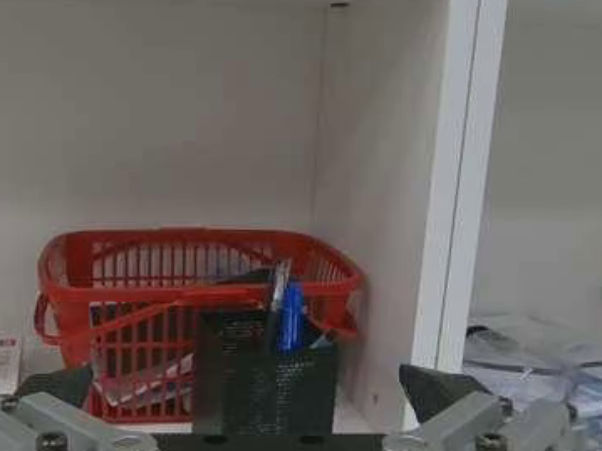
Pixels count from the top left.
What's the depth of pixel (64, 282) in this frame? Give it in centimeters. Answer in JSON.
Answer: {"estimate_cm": 53.9}
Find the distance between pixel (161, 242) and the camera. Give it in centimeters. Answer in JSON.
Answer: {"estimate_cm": 62.1}
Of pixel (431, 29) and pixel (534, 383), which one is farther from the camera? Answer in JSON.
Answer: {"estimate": "pixel (534, 383)"}
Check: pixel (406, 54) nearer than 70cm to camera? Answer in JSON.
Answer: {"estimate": true}
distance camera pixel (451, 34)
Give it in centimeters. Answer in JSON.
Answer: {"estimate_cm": 41.4}
